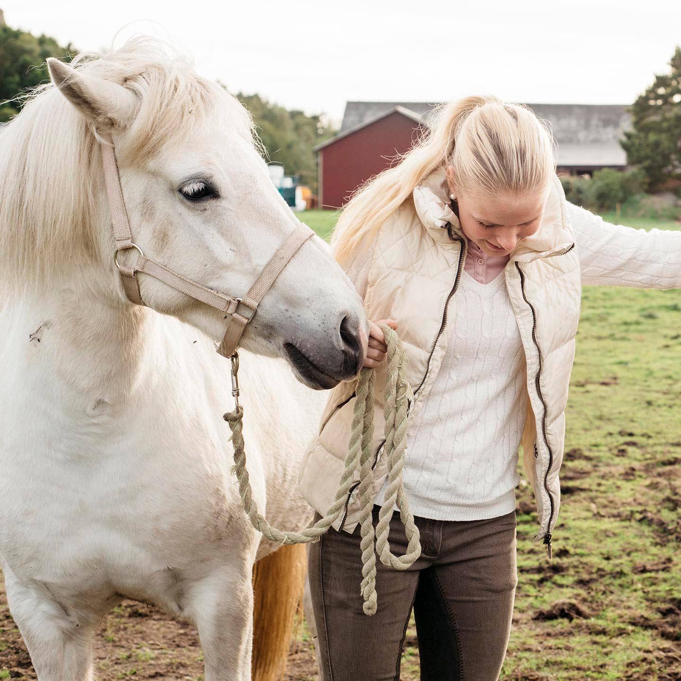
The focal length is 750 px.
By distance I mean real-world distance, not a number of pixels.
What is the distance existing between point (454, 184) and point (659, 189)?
32.8 m

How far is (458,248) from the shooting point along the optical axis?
1774mm

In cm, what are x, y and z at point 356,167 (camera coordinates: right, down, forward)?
(73, -800, 3469)

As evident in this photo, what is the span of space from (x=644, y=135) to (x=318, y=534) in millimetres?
34789

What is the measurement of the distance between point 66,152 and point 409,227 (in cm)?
79

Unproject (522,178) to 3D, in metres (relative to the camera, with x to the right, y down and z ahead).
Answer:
(0.39, -0.34, 1.60)

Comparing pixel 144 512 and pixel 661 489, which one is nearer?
pixel 144 512

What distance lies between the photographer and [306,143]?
66.4 meters

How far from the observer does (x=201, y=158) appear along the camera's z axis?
59.1 inches

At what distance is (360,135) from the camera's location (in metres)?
34.6

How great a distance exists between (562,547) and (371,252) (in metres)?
2.43

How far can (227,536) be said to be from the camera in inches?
74.2

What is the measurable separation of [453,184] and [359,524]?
32.7 inches

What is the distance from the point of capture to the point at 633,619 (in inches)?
120

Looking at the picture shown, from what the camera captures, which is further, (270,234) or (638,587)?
(638,587)

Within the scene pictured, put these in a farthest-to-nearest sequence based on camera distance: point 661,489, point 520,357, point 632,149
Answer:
point 632,149 > point 661,489 > point 520,357

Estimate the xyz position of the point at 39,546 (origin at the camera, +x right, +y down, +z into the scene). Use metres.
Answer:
(-0.71, 0.48, 1.76)

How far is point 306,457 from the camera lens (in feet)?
6.38

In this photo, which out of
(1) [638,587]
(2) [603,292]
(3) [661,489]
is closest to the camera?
(1) [638,587]

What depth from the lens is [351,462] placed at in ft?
5.41

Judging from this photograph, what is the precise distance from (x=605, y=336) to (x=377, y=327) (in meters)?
7.38

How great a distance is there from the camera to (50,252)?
1.59 m

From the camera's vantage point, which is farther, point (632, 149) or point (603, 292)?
point (632, 149)
